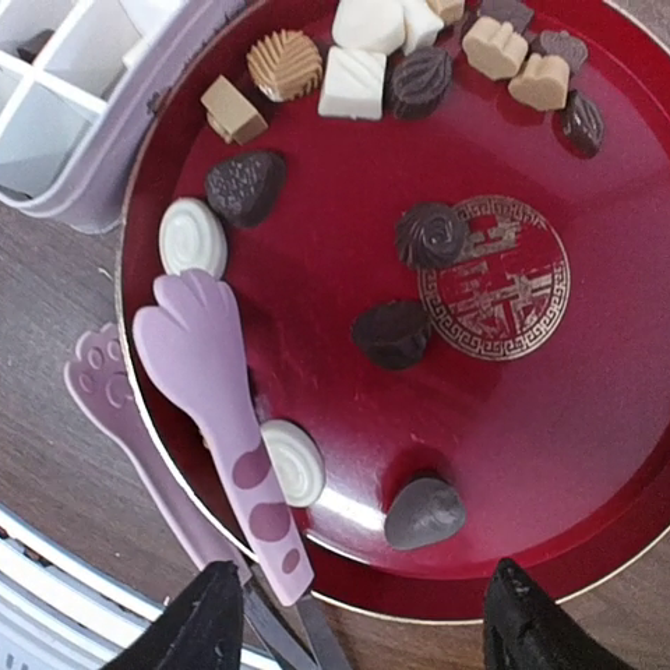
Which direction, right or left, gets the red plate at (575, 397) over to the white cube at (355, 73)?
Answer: Left.
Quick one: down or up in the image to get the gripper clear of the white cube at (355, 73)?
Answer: Down.
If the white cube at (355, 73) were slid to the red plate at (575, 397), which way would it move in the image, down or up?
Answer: Down.
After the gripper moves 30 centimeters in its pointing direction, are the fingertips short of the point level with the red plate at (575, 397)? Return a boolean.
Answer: False
